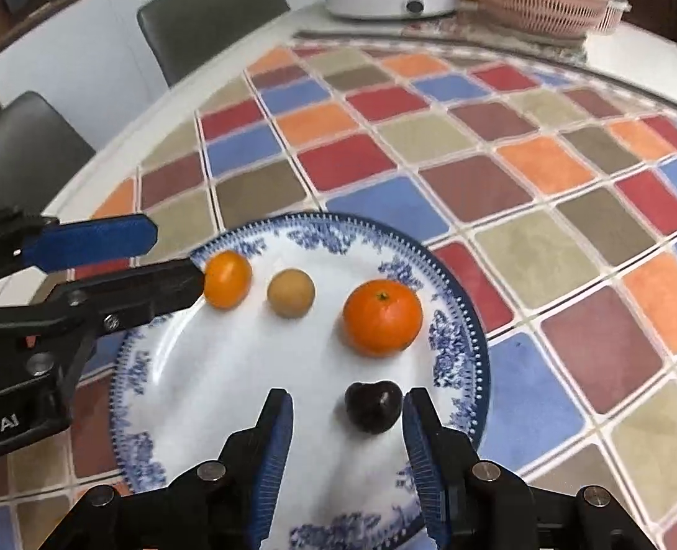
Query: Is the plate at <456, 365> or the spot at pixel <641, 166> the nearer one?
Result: I'd say the plate at <456, 365>.
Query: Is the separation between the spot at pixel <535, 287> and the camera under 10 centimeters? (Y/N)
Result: N.
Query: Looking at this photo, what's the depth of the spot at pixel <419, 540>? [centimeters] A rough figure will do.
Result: Roughly 14 centimeters.
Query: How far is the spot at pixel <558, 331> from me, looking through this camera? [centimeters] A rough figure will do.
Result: That's 19 centimeters.
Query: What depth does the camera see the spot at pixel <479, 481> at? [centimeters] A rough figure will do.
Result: Approximately 7 centimeters.
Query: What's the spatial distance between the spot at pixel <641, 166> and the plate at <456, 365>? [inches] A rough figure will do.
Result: Approximately 11 inches.
